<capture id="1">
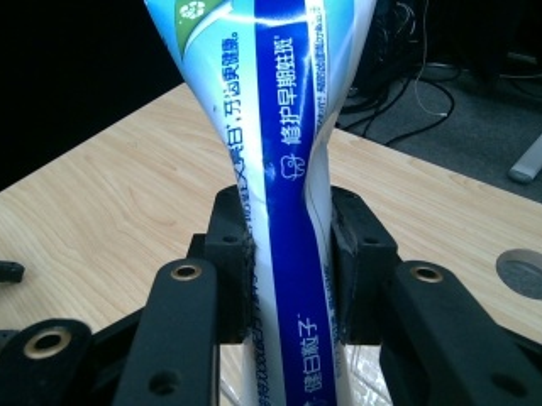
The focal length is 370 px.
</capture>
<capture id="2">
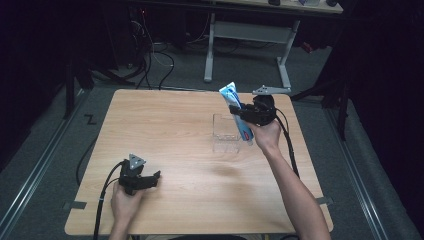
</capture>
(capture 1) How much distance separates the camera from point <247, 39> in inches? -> 2.9
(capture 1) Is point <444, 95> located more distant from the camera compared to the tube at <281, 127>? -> Yep.
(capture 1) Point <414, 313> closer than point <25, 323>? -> Yep.
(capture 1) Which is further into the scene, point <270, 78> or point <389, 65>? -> point <389, 65>
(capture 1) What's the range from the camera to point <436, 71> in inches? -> 70.3
